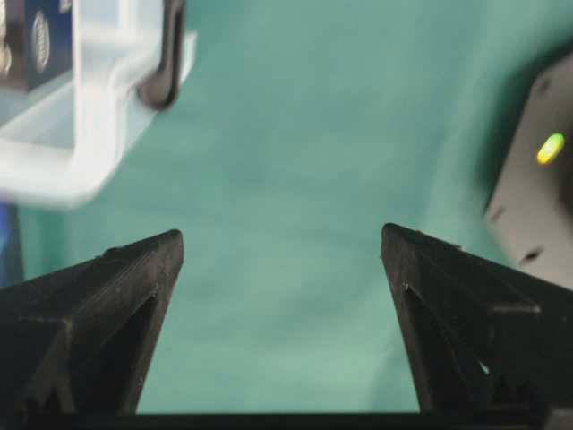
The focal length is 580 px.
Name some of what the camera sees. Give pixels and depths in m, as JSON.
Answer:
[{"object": "green light", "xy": [551, 147], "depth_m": 0.345}]

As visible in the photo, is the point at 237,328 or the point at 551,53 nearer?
the point at 551,53

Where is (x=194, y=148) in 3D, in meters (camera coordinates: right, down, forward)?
(-0.058, -0.049, 0.381)

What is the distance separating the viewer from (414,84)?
35.4cm

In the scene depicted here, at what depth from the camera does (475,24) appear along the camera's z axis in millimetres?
336

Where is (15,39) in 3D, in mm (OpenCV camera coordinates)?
(-110, -75, 239)

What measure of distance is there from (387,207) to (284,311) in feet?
0.367

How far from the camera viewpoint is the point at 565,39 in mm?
335

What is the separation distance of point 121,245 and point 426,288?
12.86 inches

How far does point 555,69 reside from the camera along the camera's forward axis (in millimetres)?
323

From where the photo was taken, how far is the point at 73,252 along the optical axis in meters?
0.422

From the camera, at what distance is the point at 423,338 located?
12.9 cm

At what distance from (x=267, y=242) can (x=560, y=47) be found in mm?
219

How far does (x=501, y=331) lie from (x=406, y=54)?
283 millimetres

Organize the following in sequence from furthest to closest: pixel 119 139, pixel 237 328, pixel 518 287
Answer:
pixel 237 328
pixel 119 139
pixel 518 287

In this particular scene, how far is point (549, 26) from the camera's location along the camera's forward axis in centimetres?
33.3

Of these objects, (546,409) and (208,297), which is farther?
(208,297)

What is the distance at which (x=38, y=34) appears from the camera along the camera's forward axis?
24.7 centimetres
